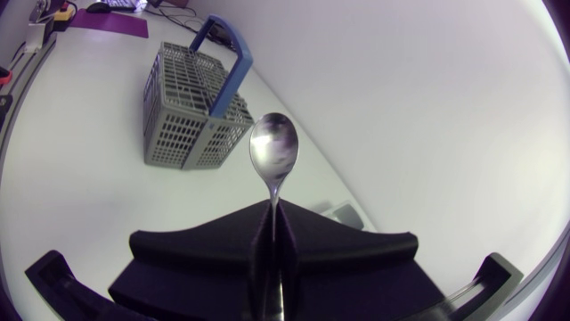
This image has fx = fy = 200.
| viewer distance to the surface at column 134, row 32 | 49.2 cm |
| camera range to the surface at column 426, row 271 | 48.0 cm |
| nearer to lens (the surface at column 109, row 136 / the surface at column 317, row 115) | the surface at column 109, row 136 |
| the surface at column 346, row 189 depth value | 66.9 cm |
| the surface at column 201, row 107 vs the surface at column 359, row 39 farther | the surface at column 359, row 39 |
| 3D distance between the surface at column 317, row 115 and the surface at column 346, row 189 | 30.3 cm |
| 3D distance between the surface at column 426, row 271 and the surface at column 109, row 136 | 95.4 cm |
